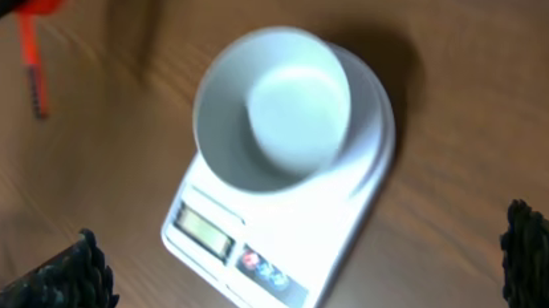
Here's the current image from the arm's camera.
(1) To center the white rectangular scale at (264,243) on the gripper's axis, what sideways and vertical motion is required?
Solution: left 0.9 inches, down 6.7 inches
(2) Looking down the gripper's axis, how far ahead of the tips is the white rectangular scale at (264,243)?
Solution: 7.7 inches
